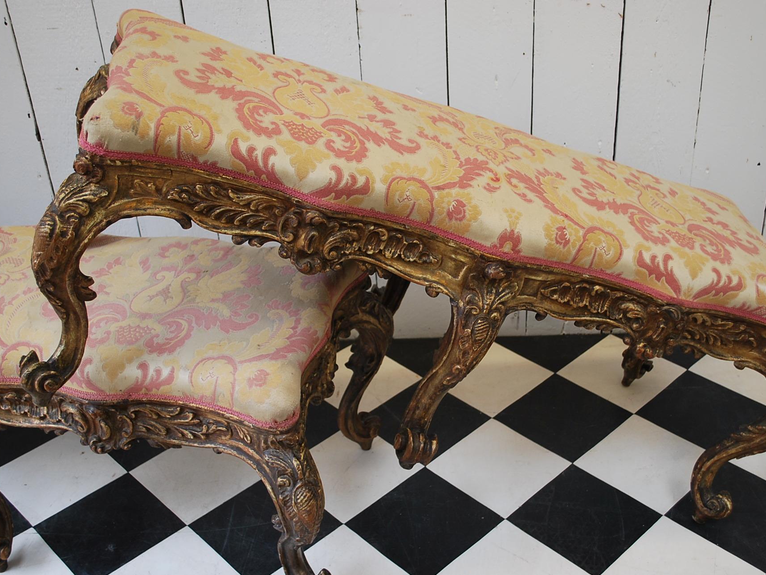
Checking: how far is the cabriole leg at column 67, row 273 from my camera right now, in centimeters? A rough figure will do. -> I'd estimate 155cm.
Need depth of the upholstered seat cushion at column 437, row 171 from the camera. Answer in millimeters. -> Estimated at 1654mm.
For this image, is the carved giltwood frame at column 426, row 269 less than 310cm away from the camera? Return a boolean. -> True
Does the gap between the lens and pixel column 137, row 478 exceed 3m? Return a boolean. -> False
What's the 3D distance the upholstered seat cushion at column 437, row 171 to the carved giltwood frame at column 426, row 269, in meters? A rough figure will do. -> About 0.15m.
